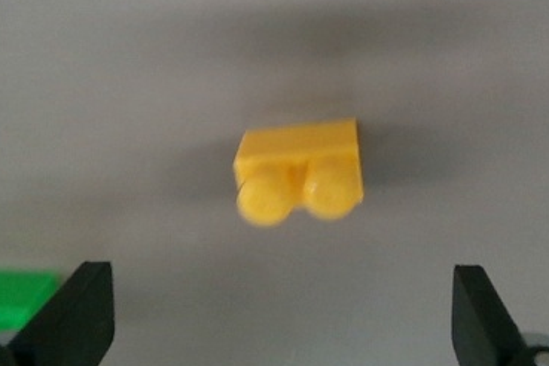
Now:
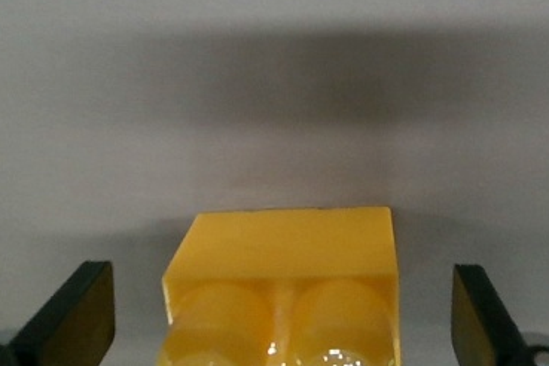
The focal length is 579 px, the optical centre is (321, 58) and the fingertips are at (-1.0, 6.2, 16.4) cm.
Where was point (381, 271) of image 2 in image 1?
[349, 148]
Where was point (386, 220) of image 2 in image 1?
[353, 126]
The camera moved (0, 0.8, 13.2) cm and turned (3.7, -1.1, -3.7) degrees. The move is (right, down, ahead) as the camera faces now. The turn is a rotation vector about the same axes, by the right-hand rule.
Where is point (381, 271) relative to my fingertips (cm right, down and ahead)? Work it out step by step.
Same point in image 1: (349, 148)
Lens distortion: small
Without the rotation = (349, 148) rotated by (-3.7, 1.1, 3.7) degrees = (353, 189)
Disparity in y = 189 - 271 = -82 px
Pixels from centre = 189 - 58 = 131 px
Depth = (focal length × move down - pixels from centre × move ahead) / disparity = (579 × 0.8 - 131 × 13.2) / (-82) = (463.2 - 1729.2) / (-82) = -1266 / (-82) = 15.4 cm
Right of the camera = (x - centre x) × depth / focal length = (381 - 321) × 15.4 / 579 = 1.6 cm
Down from the camera = (y - centre y) × depth / focal length = (271 - 58) × 15.4 / 579 = 5.7 cm
Offset = (right, down, depth) - fingertips = (1.6, 5.7, 15.4) - (-1.0, 6.2, 16.4) = (2.6, -0.5, -1.0) cm
Between the fingers? maybe
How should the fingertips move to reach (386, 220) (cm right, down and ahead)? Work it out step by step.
Same point in image 1: (353, 126)
Lens distortion: small
Without the rotation = (353, 126) rotated by (-3.7, 1.1, 3.7) degrees = (359, 167)
Disparity in y = 167 - 220 = -53 px
Pixels from centre = 167 - 58 = 109 px
Depth = (focal length × move down - pixels from centre × move ahead) / disparity = (579 × 0.8 - 109 × 13.2) / (-53) = (463.2 - 1438.8) / (-53) = -975.6 / (-53) = 18.4 cm
Right of the camera = (x - centre x) × depth / focal length = (386 - 321) × 18.4 / 579 = 2.1 cm
Down from the camera = (y - centre y) × depth / focal length = (220 - 58) × 18.4 / 579 = 5.1 cm
Offset = (right, down, depth) - fingertips = (2.1, 5.1, 18.4) - (-1.0, 6.2, 16.4) = (3.1, -1.1, 2.0) cm
Between the fingers? no
